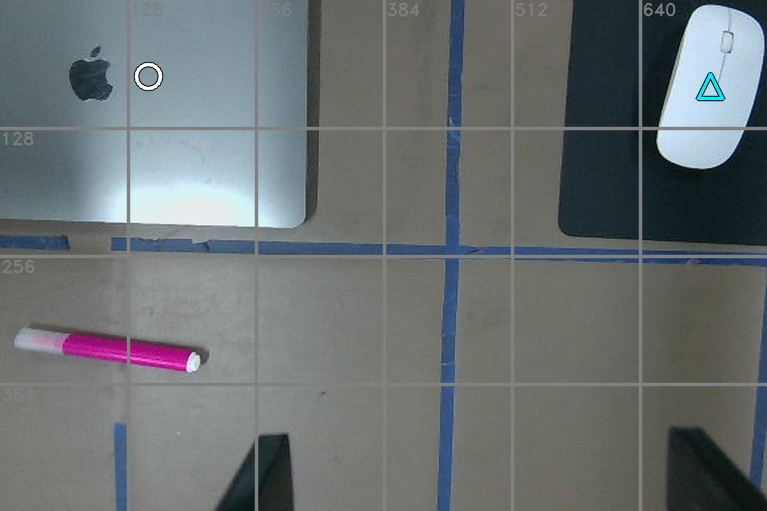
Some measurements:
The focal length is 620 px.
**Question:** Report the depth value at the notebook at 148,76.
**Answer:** around 438 mm

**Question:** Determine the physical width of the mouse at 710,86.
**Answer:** around 59 mm

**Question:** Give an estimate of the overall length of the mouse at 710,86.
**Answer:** around 113 mm

